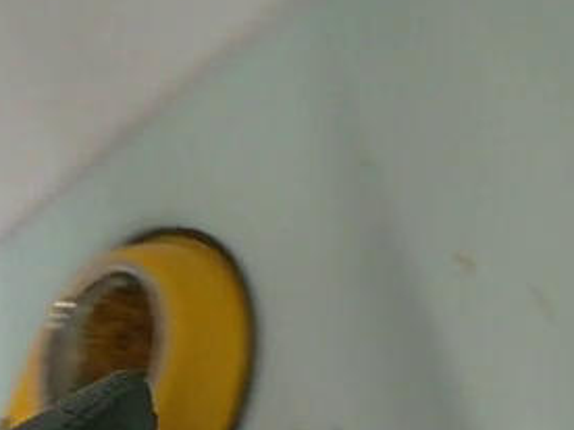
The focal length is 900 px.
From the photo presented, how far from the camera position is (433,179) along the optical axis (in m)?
0.547

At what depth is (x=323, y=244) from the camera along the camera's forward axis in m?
0.590

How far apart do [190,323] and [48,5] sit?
0.242 meters

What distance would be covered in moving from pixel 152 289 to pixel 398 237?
173 millimetres

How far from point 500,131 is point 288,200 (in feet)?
0.534

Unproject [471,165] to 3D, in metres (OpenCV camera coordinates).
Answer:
(0.111, -0.030, 0.533)

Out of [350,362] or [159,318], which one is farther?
[159,318]

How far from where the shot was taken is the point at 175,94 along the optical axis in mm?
737

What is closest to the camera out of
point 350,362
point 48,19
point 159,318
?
point 350,362

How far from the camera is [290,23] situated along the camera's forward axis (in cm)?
68.1

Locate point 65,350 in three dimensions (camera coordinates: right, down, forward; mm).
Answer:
(-158, 99, 672)

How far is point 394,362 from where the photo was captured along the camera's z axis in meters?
0.522

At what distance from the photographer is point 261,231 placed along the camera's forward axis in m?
0.630

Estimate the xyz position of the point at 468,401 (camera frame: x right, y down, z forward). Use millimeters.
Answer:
(100, 103, 480)

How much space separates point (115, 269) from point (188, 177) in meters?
0.094

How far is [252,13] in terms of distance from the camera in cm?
68.9

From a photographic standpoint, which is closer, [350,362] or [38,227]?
[350,362]

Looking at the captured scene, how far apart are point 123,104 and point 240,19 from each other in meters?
0.121

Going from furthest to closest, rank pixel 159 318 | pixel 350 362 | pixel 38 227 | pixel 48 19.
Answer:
pixel 38 227 → pixel 48 19 → pixel 159 318 → pixel 350 362

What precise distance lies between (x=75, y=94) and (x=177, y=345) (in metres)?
0.238

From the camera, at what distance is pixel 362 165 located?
58.8cm

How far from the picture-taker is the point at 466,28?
57.0cm
